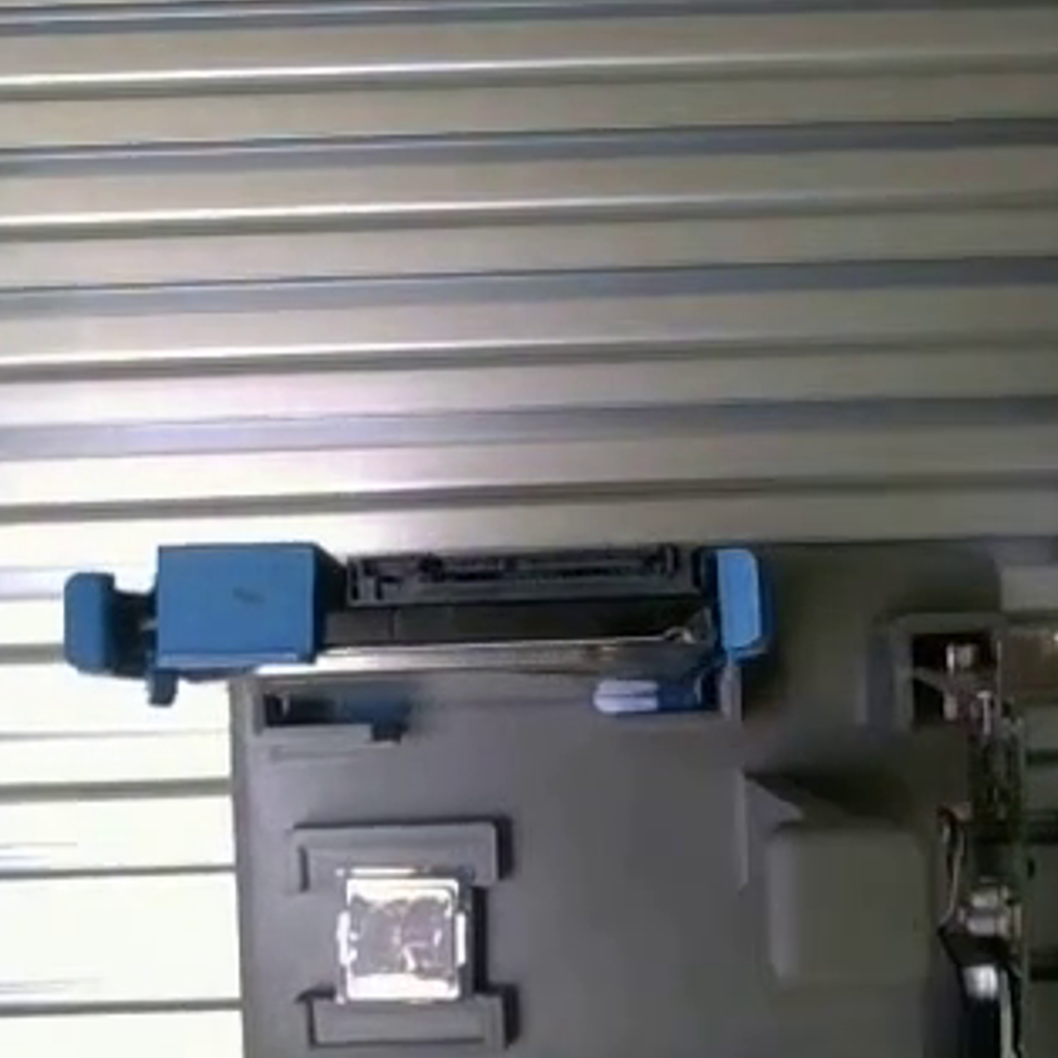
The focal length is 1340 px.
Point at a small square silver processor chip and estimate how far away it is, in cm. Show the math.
Position in the image: (402, 921)
Endpoints: (338, 938), (470, 938)
Size in the image = 470 − 338 = 132 px
Real size ≈ 3.5 cm
Depth = focal length × real size ÷ size in the image = 1340 × 3.5 ÷ 132 = 35.5 cm
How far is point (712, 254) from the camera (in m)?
0.378
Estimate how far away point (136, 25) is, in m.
0.376
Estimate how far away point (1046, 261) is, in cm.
37.8
